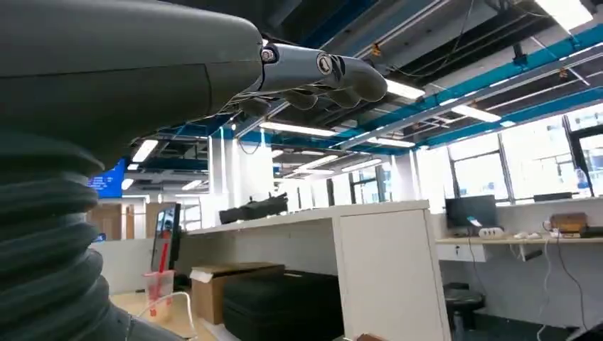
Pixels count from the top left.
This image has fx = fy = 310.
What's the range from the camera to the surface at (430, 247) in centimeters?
about 49.0 cm
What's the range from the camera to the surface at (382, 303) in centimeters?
about 42.3 cm
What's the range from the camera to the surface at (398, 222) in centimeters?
about 46.4 cm
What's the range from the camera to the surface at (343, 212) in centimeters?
about 41.3 cm
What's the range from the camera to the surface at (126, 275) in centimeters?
about 137.8 cm
